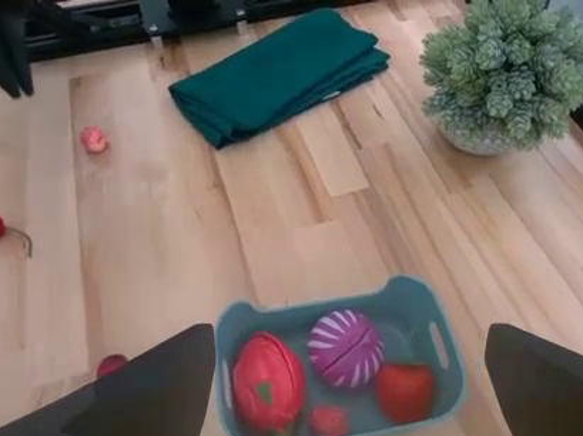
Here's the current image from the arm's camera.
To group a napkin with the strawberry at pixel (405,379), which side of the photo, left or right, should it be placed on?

right

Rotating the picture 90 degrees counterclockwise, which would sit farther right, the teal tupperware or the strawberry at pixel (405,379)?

the strawberry

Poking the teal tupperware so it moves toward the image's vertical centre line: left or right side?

right

